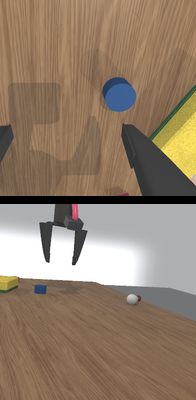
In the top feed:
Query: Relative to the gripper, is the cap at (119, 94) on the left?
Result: no
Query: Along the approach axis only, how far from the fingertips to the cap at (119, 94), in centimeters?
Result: 7
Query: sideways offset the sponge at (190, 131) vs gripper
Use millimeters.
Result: 127 right
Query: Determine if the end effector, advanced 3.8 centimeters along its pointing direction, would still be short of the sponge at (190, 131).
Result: yes
